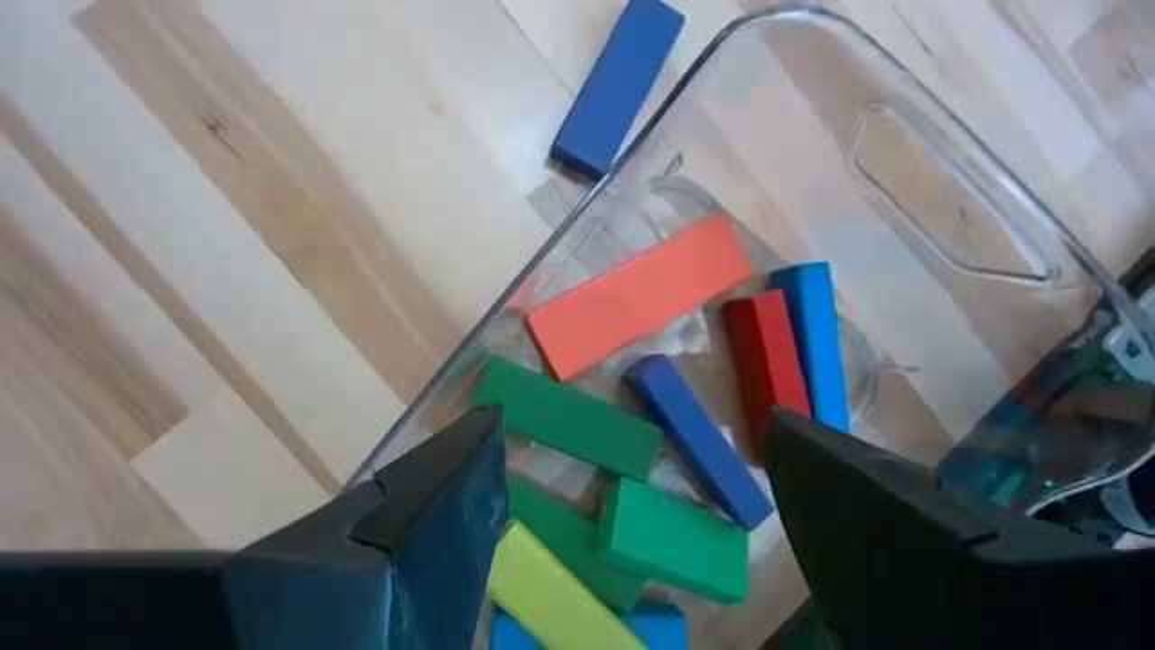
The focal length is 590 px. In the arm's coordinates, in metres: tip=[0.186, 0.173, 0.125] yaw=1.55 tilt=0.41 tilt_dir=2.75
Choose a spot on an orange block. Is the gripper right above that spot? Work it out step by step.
Orange block: pixel (623, 304)
Spot straight below the gripper: (568, 384)
Error right in the picture ≈ 0.021 m
Error up in the picture ≈ 0.031 m
Picture right, in the arm's axes = (cos(yaw), sin(yaw)) = (cos(1.55), sin(1.55)) = (0.021, 1.000)
Picture up, in the arm's axes = (-sin(yaw), cos(yaw)) = (-1.000, 0.021)
Move = error right × picture right + error up × picture up = 0.021 × (0.021, 1.000) + 0.031 × (-1.000, 0.021) = (-0.031, 0.022) m
New position = tip + move = (0.186, 0.173) + (-0.031, 0.022) = (0.155, 0.195) m
Length of the move = √((-0.031)² + 0.022²) = 0.038 m
Lined up (within 0.02 m)? 0.038 ≥ 0.02, so no
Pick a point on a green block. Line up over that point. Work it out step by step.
Green block: pixel (560, 416)
Spot straight below the gripper: (568, 384)
Error right in the picture ≈ -0.004 m
Error up in the picture ≈ -0.012 m
Picture right, in the arm's axes = (cos(yaw), sin(yaw)) = (cos(1.55), sin(1.55)) = (0.021, 1.000)
Picture up, in the arm's axes = (-sin(yaw), cos(yaw)) = (-1.000, 0.021)
Move = error right × picture right + error up × picture up = -0.004 × (0.021, 1.000) + (-0.012) × (-1.000, 0.021) = (0.012, -0.004) m
New position = tip + move = (0.186, 0.173) + (0.012, -0.004) = (0.198, 0.169) m
Length of the move = √(0.012² + (-0.004)²) = 0.013 m
Lined up already (within 0.02 m)? 0.013 < 0.02, so yes
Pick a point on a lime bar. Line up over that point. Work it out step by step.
Lime bar: pixel (538, 593)
Spot straight below the gripper: (568, 384)
Error right in the picture ≈ -0.012 m
Error up in the picture ≈ -0.073 m
Picture right, in the arm's axes = (cos(yaw), sin(yaw)) = (cos(1.55), sin(1.55)) = (0.021, 1.000)
Picture up, in the arm's axes = (-sin(yaw), cos(yaw)) = (-1.000, 0.021)
Move = error right × picture right + error up × picture up = -0.012 × (0.021, 1.000) + (-0.073) × (-1.000, 0.021) = (0.073, -0.014) m
New position = tip + move = (0.186, 0.173) + (0.073, -0.014) = (0.259, 0.159) m
Length of the move = √(0.073² + (-0.014)²) = 0.074 m
Lined up already (within 0.02 m)? 0.074 ≥ 0.02, so no
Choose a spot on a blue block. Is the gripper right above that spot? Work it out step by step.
Blue block: pixel (619, 82)
Spot straight below the gripper: (568, 384)
Error right in the picture ≈ 0.020 m
Error up in the picture ≈ 0.120 m
Picture right, in the arm's axes = (cos(yaw), sin(yaw)) = (cos(1.55), sin(1.55)) = (0.021, 1.000)
Picture up, in the arm's axes = (-sin(yaw), cos(yaw)) = (-1.000, 0.021)
Move = error right × picture right + error up × picture up = 0.020 × (0.021, 1.000) + 0.120 × (-1.000, 0.021) = (-0.120, 0.023) m
New position = tip + move = (0.186, 0.173) + (-0.120, 0.023) = (0.066, 0.196) m
Length of the move = √((-0.120)² + 0.023²) = 0.122 m
Lined up (within 0.02 m)? 0.122 ≥ 0.02, so no
